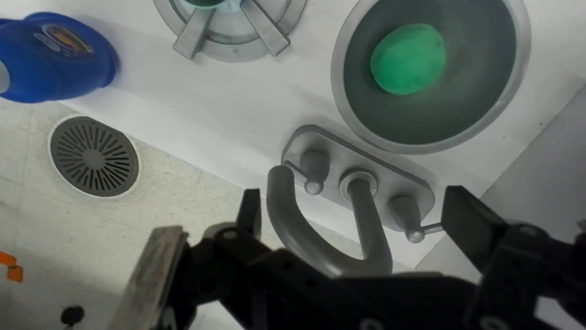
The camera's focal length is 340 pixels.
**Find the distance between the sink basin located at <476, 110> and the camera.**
31.2 centimetres

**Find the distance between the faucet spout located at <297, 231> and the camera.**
19.2 centimetres

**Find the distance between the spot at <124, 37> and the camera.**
31.3 centimetres

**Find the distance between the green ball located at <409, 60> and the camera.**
30.3 centimetres

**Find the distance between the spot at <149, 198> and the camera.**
105.2 centimetres

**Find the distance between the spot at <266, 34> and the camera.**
29.1 centimetres

